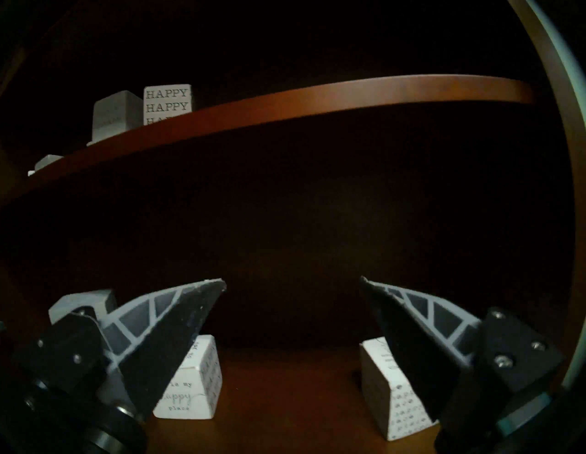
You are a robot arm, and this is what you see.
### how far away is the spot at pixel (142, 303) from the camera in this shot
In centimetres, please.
Depth: 7.3 cm.

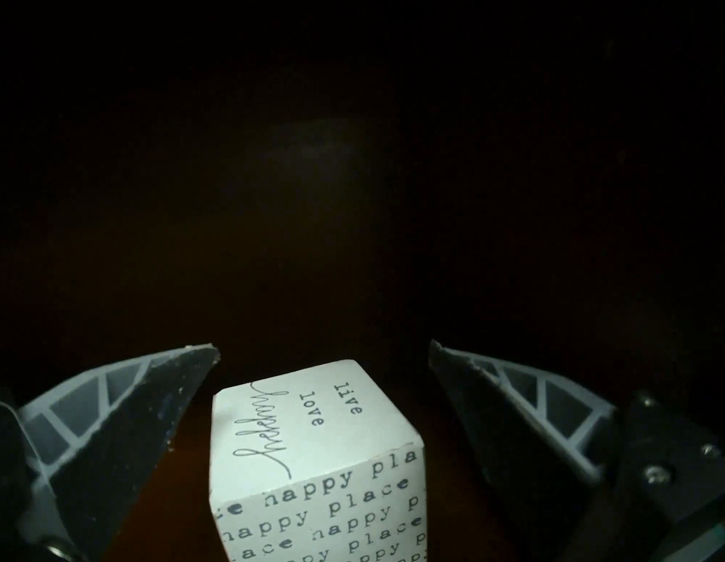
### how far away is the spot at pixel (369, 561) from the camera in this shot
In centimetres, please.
Depth: 12.9 cm.

